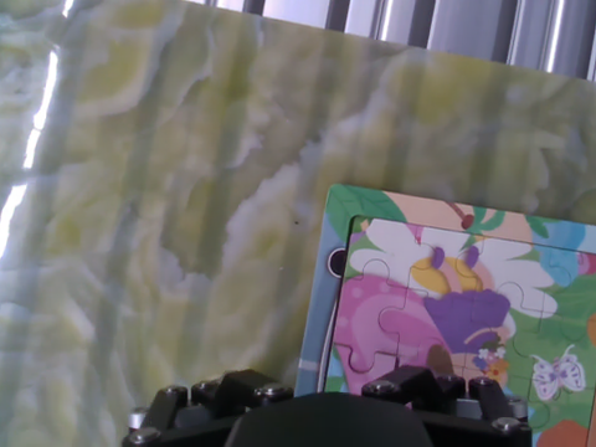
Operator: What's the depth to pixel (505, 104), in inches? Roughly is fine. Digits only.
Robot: 10
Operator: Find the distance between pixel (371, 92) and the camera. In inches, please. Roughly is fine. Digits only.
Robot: 10
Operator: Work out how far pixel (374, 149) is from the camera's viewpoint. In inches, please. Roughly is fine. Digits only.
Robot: 10
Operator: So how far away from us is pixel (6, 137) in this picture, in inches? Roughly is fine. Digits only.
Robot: 11
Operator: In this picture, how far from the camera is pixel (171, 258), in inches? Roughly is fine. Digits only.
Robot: 11
